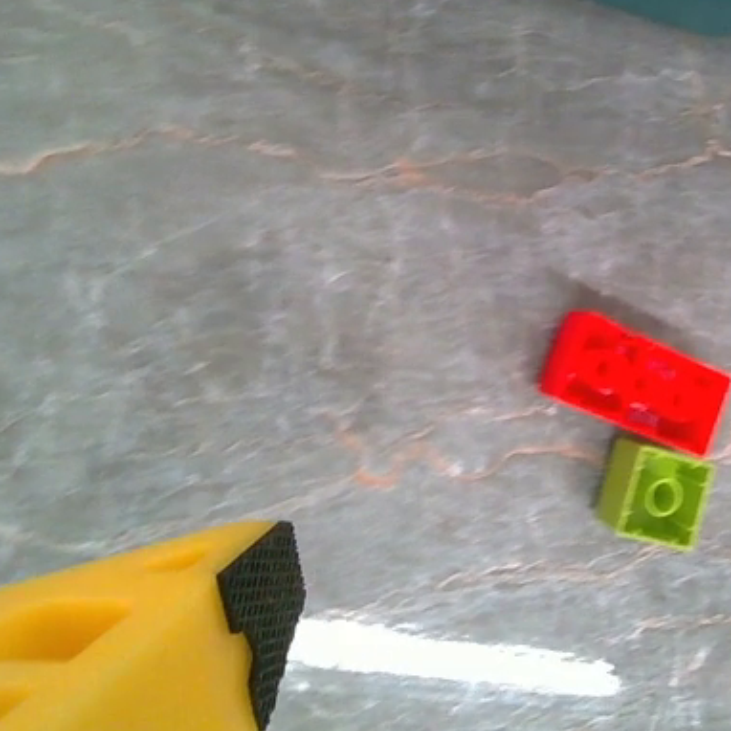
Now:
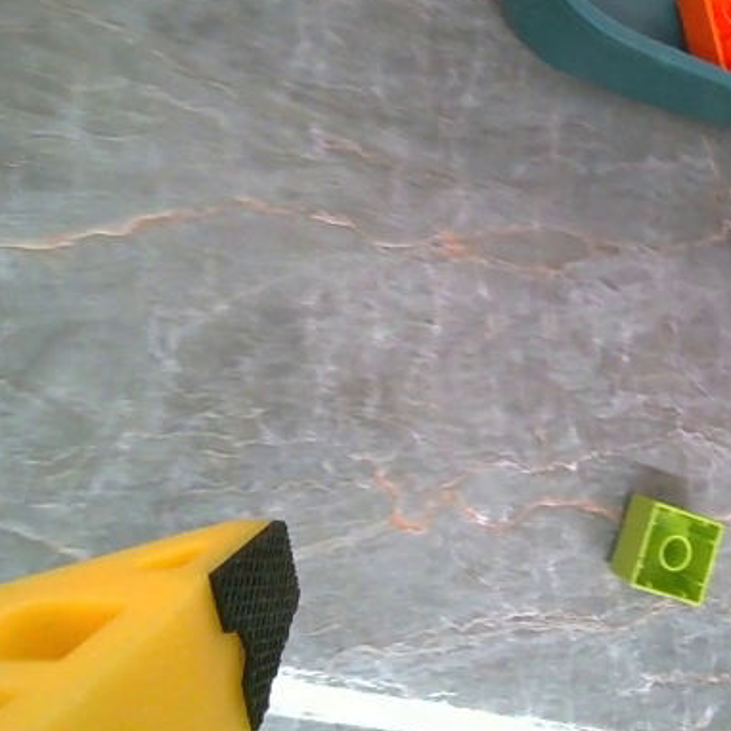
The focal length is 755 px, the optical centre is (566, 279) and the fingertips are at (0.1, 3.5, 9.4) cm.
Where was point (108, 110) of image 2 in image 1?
out of view
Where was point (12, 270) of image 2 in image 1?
out of view
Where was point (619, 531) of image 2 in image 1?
[603, 476]
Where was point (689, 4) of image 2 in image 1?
out of view
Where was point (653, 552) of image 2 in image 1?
[640, 499]
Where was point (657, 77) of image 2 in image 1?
out of view
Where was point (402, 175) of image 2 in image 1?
[349, 96]
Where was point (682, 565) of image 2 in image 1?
[670, 510]
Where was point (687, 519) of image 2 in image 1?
[675, 462]
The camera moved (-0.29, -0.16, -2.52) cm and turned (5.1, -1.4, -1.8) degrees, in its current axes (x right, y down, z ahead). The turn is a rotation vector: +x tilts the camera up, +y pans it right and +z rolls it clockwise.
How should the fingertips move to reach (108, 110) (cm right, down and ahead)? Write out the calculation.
Same point in image 1: out of view, so can't triangulate
Estimated depth ≈ 24.2 cm
Right of the camera ≈ -14.9 cm
Down from the camera ≈ -5.5 cm
From the fingertips = (right, down, depth) - fingertips = (-14.9, -5.5, 24.2) - (0.1, 3.5, 9.4) = (-15.0, -9.0, 14.8) cm
Would the fingertips close on that exact spot? no
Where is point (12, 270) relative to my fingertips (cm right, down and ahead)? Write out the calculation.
Same point in image 1: out of view, so can't triangulate
Estimated depth ≈ 22.8 cm
Right of the camera ≈ -17.0 cm
Down from the camera ≈ -0.3 cm
From the fingertips = (right, down, depth) - fingertips = (-17.0, -0.3, 22.8) - (0.1, 3.5, 9.4) = (-17.1, -3.8, 13.4) cm
Would the fingertips close on that exact spot? no
